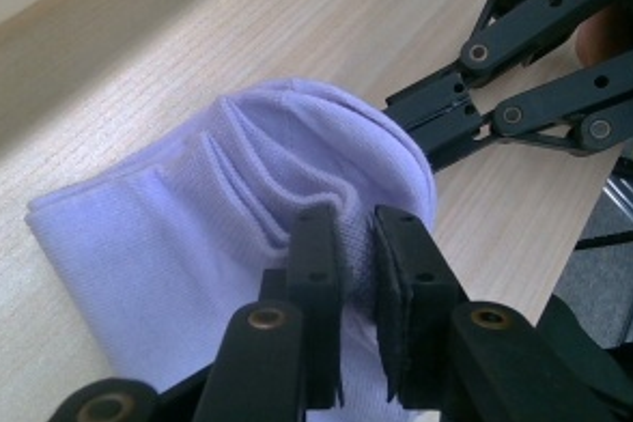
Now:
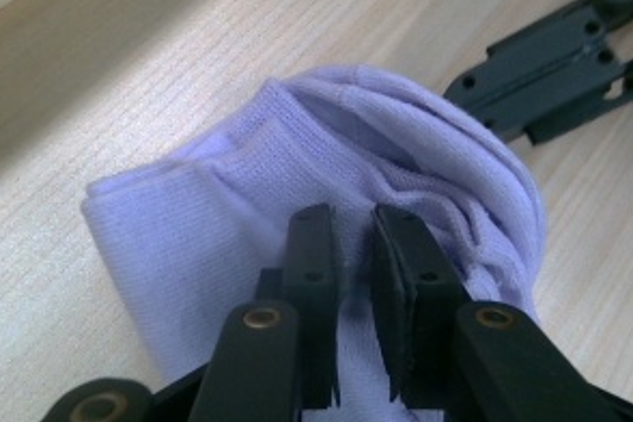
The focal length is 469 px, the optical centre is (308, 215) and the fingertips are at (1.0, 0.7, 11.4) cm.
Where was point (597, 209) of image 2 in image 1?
[479, 221]
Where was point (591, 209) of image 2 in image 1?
[474, 221]
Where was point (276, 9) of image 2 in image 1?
[229, 36]
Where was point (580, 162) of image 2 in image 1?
[462, 187]
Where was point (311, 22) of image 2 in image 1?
[257, 48]
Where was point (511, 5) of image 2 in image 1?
[421, 41]
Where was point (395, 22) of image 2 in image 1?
[326, 51]
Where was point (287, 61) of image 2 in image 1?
[238, 78]
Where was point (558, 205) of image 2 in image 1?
[446, 219]
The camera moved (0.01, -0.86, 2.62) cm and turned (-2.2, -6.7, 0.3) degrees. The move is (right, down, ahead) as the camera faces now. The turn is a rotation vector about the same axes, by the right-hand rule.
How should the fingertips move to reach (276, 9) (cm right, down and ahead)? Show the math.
Match in image 1: (229, 36)
Lens distortion: small
With the camera's turn undone = (229, 36) rotated by (2.2, 6.7, -0.3) degrees = (283, 18)
Shift in y = 18 − 9 = 9 px, too small to triangulate
Depth by eye ≈ 12.6 cm
Right of the camera = (x − centre x) × depth / focal length = (276 − 308) × 12.6 / 469 = -0.9 cm
Down from the camera = (y − centre y) × depth / focal length = (9 − 215) × 12.6 / 469 = -5.5 cm
From the fingertips = (right, down, depth) − fingertips = (-0.9, -5.5, 12.6) − (1.0, 0.7, 11.4) = (-1.9, -6.2, 1.2) cm
Between the fingers? no
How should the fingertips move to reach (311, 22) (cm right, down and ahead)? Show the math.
Match in image 1: (257, 48)
Lens distortion: small
With the camera's turn undone = (257, 48) rotated by (2.2, 6.7, -0.3) degrees = (311, 29)
Shift in y = 29 − 22 = 7 px, too small to triangulate
Depth by eye ≈ 12.9 cm
Right of the camera = (x − centre x) × depth / focal length = (311 − 308) × 12.9 / 469 = 0.1 cm
Down from the camera = (y − centre y) × depth / focal length = (22 − 215) × 12.9 / 469 = -5.3 cm
From the fingertips = (right, down, depth) − fingertips = (0.1, -5.3, 12.9) − (1.0, 0.7, 11.4) = (-0.9, -6.0, 1.5) cm
Between the fingers? no
